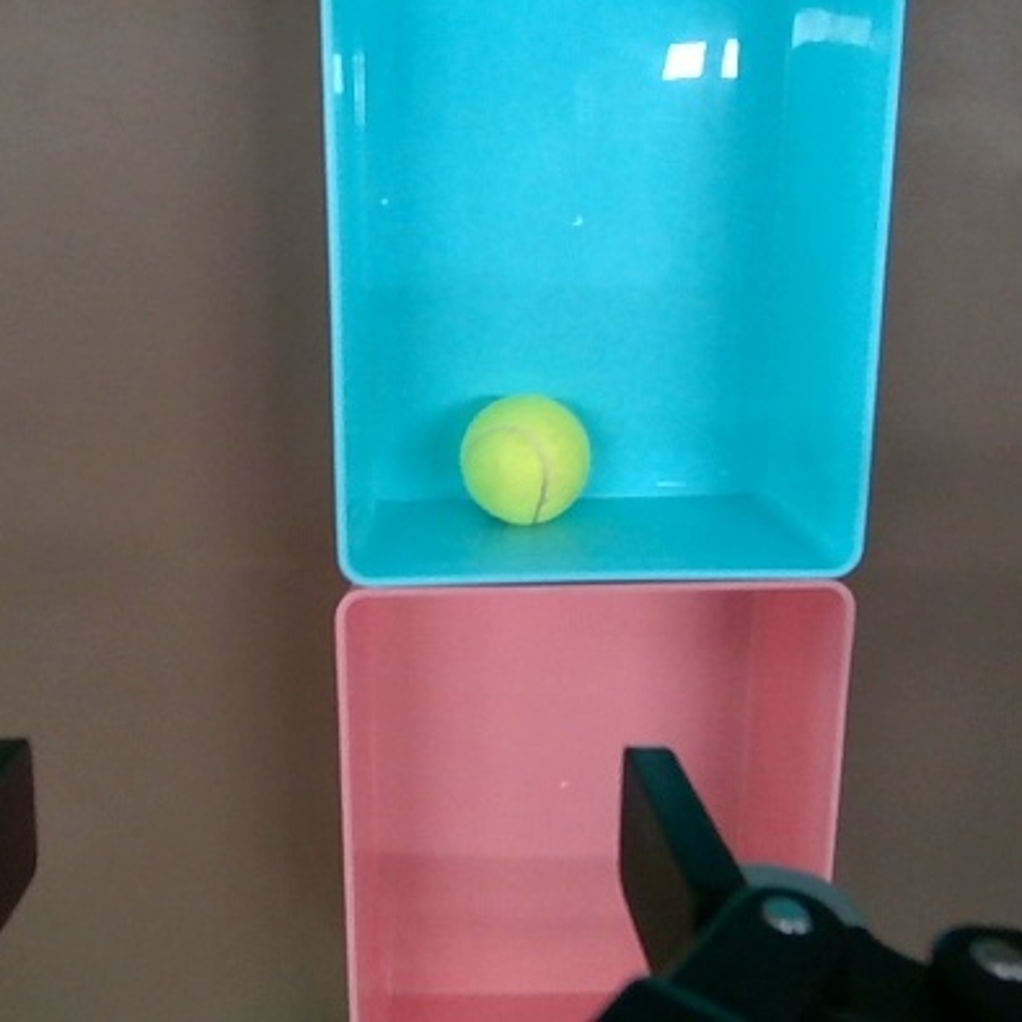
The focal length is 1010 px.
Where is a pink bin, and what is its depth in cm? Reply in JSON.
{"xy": [490, 699], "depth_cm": 58.2}
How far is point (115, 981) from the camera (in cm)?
62.0
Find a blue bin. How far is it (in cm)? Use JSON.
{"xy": [611, 40], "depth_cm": 51.1}
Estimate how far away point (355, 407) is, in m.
0.486
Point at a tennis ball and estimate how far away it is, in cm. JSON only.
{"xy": [526, 454], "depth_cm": 49.1}
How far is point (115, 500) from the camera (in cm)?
55.7
